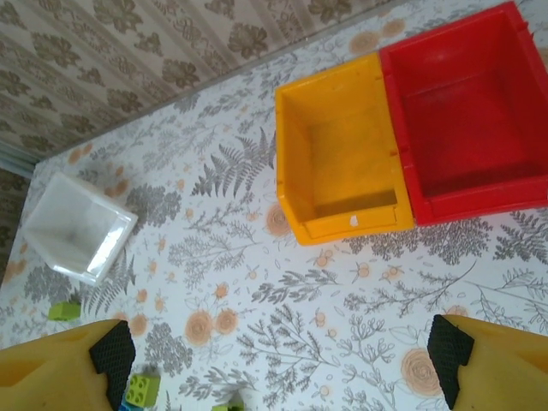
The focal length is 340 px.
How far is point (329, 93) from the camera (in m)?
0.39
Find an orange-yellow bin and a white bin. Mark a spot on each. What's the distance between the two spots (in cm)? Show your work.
Orange-yellow bin: pixel (342, 155), depth ~ 40.7 cm
White bin: pixel (77, 227), depth ~ 61.1 cm
Offset in the image plane ~ 45.8 cm
Depth offset = 61.1 - 40.7 = 20.4 cm
Total distance = sqrt(offset in the image plane**2 + depth offset**2) = sqrt(45.8**2 + 20.4**2) = 50.1 cm
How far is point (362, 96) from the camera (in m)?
0.39
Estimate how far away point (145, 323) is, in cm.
46.1
